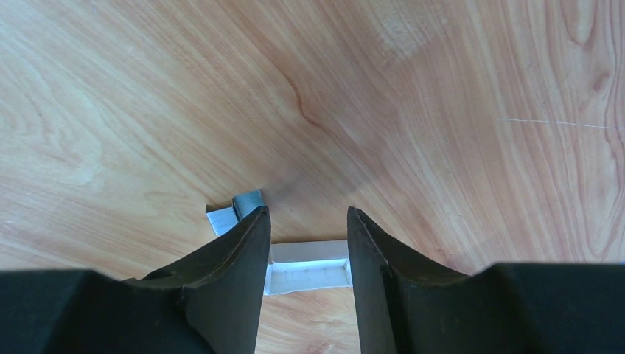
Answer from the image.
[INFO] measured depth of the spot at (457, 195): 7.3 inches
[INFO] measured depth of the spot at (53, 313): 1.2 inches
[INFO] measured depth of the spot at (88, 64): 3.9 inches
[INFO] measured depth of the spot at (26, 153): 4.4 inches
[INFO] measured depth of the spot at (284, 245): 6.8 inches
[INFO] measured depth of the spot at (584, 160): 7.6 inches
